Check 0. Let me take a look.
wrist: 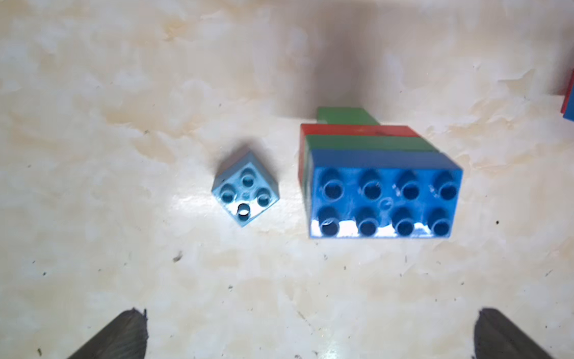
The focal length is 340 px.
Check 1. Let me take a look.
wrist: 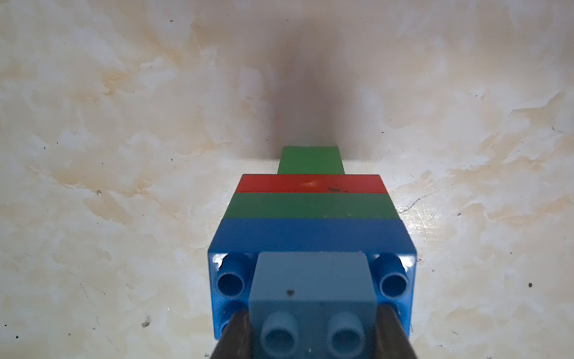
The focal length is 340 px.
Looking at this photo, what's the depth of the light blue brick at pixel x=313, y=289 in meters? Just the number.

0.089

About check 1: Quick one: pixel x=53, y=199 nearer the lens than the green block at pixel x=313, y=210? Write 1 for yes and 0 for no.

0

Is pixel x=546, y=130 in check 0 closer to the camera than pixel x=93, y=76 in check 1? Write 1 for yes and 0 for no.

0

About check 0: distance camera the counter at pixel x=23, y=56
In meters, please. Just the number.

0.198

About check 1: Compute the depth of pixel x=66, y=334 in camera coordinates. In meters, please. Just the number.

0.248

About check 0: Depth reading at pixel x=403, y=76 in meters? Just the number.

0.222

